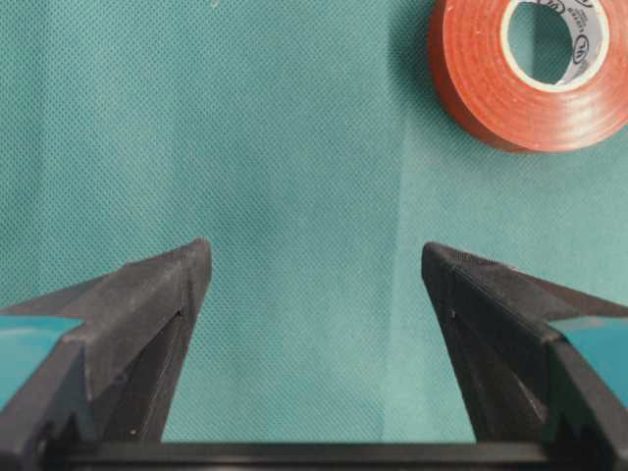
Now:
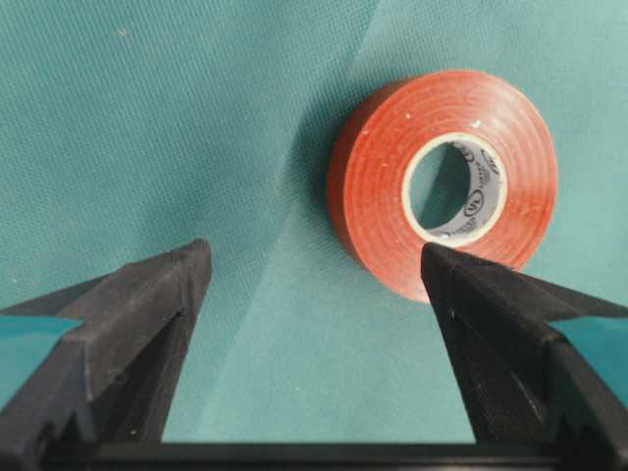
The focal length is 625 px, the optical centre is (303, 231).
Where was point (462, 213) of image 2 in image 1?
[572, 63]
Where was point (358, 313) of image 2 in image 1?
[504, 190]
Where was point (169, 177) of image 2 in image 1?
[291, 116]
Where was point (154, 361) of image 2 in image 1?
on the gripper
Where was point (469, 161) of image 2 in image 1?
[561, 12]
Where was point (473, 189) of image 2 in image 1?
[575, 37]
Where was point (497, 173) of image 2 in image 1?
[590, 6]
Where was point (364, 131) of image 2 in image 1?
[448, 8]
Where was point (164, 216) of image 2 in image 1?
[297, 152]
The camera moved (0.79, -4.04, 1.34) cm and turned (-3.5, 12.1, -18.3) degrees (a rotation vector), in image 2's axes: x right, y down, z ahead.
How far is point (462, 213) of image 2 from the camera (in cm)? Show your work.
Match in image 1: (572, 63)
Lens distortion: small
Without the rotation = (572, 63) rotated by (3.5, -12.1, 18.3) degrees = (473, 104)
Shift in y = 104 − 213 = -109 px
Pixels from centre = 104 − 231 = -127 px
Depth = (focal length × move down − pixels from centre × move ahead) ÷ shift = (625 × (-4.04) − (-127) × 1.34) ÷ (-109) = (-2525 − (-170.18)) ÷ (-109) = -2354.82 ÷ (-109) = 21.6 cm
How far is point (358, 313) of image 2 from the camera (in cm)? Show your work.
Match in image 1: (504, 190)
Lens distortion: small
Without the rotation = (504, 190) rotated by (3.5, -12.1, 18.3) degrees = (377, 197)
Shift in y = 197 − 313 = -116 px
Pixels from centre = 197 − 231 = -34 px
Depth = (focal length × move down − pixels from centre × move ahead) ÷ shift = (625 × (-4.04) − (-34) × 1.34) ÷ (-116) = (-2525 − (-45.56)) ÷ (-116) = -2479.44 ÷ (-116) = 21.4 cm
